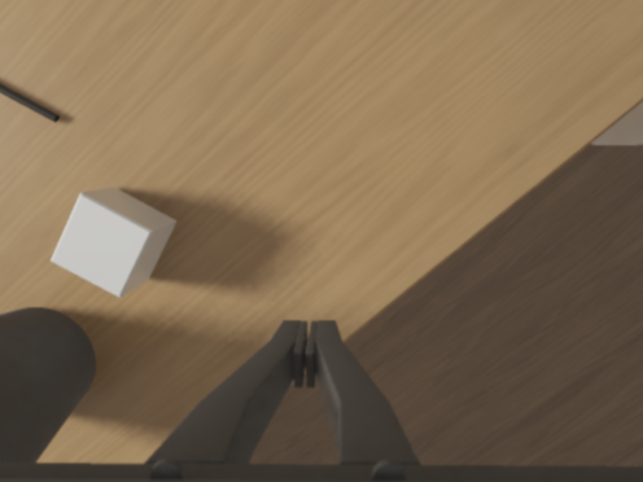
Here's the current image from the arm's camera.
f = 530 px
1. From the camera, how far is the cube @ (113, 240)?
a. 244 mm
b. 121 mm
a
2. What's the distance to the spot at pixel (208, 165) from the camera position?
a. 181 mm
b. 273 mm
b
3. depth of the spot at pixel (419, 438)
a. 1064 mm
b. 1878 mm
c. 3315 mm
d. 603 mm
a
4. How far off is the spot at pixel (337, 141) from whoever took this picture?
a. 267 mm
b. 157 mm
a
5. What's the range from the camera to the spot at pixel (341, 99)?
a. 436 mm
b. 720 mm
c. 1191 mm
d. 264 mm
d
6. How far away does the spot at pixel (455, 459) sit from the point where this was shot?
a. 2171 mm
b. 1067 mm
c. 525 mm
b
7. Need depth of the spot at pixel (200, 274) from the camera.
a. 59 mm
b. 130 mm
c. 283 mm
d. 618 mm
c
